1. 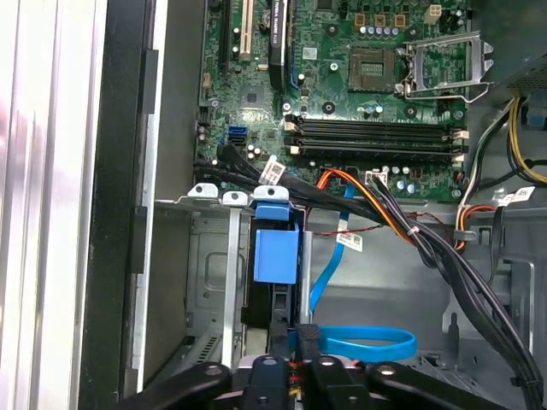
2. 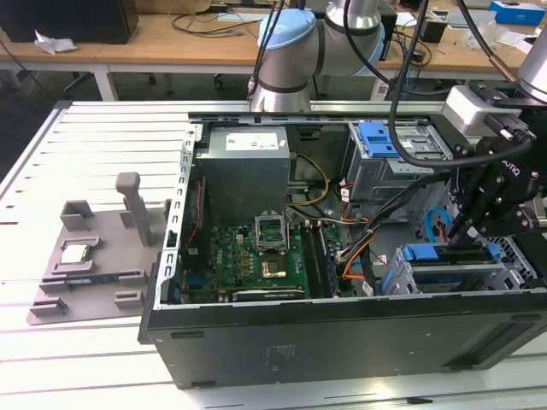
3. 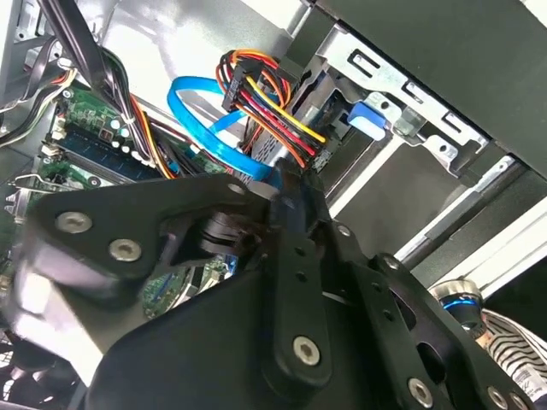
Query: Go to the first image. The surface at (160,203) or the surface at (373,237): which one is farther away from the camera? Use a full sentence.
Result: Of the two, the surface at (160,203) and the surface at (373,237), the farther is the surface at (373,237).
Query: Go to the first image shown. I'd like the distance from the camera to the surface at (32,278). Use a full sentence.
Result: The depth of the surface at (32,278) is 33.3 cm.
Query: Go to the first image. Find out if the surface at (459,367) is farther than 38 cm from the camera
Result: No
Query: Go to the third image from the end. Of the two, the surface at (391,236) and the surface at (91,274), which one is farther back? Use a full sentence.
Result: Given the surface at (391,236) and the surface at (91,274), the farther one from the lens is the surface at (391,236).
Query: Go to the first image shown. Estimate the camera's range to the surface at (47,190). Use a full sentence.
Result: The depth of the surface at (47,190) is 33.6 cm.
